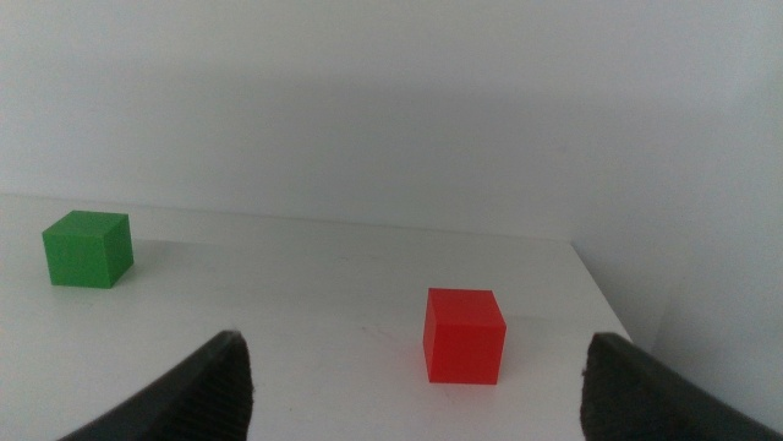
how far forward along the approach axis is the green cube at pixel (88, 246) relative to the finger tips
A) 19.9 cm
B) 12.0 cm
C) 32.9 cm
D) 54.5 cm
C
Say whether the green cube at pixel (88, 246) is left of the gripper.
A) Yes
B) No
A
